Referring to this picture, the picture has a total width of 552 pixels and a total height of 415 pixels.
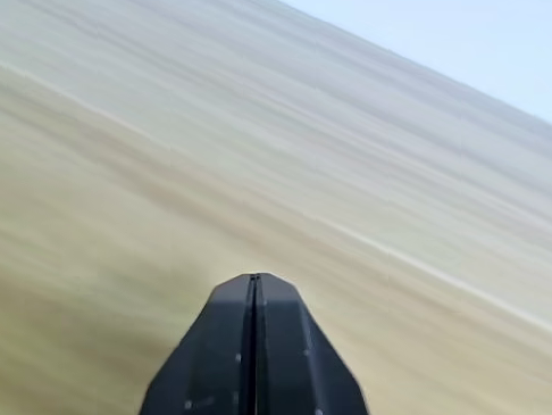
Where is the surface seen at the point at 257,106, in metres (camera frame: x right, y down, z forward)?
(-0.014, -0.073, 0.262)

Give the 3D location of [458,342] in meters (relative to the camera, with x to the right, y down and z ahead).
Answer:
(0.078, 0.058, 0.150)

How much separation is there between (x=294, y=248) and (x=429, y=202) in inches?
4.88

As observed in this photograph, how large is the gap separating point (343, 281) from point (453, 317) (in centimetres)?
5.4

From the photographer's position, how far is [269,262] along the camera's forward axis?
5.89 inches

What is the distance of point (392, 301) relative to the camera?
0.508 ft

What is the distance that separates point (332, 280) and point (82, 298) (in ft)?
0.331

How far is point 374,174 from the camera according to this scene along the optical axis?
0.245 meters

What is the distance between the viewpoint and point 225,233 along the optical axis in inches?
6.04

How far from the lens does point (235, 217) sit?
0.535ft

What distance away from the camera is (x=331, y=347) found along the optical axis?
0.065 m

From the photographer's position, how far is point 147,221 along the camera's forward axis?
144 millimetres

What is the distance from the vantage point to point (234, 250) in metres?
0.148

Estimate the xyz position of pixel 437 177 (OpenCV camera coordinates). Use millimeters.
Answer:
(121, -21, 276)

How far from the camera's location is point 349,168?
0.239 metres
